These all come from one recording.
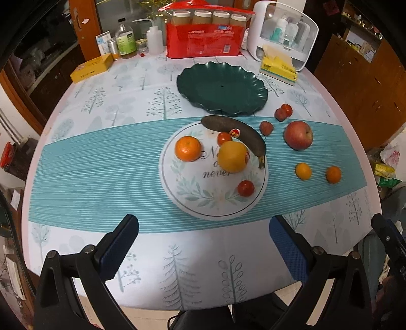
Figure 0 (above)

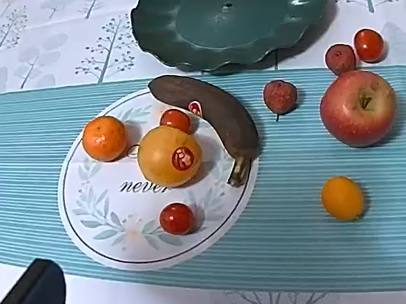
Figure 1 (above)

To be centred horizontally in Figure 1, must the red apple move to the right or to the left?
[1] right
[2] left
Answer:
2
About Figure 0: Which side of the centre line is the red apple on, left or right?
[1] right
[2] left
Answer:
1
